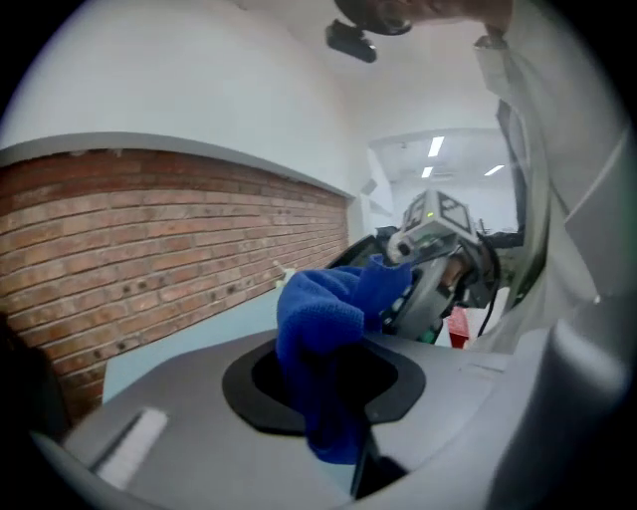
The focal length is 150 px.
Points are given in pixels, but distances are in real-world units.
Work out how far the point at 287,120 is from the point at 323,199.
About 74.3 centimeters
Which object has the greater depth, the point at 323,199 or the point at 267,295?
The point at 323,199
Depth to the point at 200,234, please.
About 51.2 centimeters
